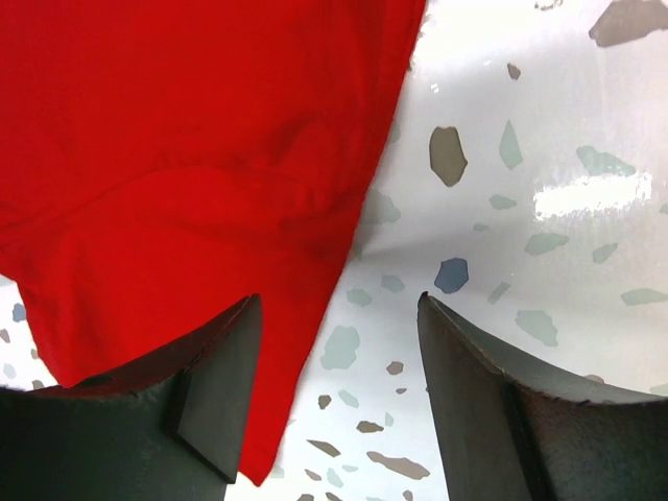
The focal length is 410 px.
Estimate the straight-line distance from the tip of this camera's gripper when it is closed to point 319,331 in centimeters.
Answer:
4.1

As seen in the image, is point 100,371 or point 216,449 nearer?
point 216,449

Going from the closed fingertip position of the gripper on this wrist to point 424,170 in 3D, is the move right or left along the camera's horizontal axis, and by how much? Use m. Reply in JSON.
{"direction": "right", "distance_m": 0.031}

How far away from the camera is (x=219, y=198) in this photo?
172 mm

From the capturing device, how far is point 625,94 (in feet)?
0.396

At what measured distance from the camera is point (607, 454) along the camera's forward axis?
4.9 centimetres

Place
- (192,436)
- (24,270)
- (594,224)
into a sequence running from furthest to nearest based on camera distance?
(24,270), (594,224), (192,436)

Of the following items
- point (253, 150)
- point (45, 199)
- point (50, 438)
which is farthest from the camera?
point (45, 199)

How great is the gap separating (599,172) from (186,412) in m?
0.136

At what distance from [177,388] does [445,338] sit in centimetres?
6.9

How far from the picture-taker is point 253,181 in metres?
0.164

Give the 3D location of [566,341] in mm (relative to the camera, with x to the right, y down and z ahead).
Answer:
(85, 32, 155)

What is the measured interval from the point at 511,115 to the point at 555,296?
0.067 m

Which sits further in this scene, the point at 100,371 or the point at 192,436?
the point at 100,371

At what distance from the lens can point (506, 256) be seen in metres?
0.149

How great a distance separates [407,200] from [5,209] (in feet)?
0.684

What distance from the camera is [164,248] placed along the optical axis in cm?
19.1

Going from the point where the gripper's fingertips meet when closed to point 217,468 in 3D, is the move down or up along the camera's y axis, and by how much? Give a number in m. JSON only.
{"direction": "down", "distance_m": 0.033}

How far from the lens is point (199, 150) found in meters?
0.166

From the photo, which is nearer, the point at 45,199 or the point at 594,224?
the point at 594,224

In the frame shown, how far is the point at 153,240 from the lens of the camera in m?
0.191

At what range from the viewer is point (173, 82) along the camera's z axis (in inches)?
6.24

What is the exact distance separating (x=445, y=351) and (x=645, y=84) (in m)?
0.098

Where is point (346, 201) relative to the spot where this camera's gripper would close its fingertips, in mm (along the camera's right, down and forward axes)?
(3, -39, 7)

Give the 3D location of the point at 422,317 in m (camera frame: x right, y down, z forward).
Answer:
(0.028, 0.022, 0.146)

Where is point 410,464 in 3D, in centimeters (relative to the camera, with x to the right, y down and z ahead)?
(3.4, 10.3, 20.1)

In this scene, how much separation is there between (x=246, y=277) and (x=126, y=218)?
2.52 inches
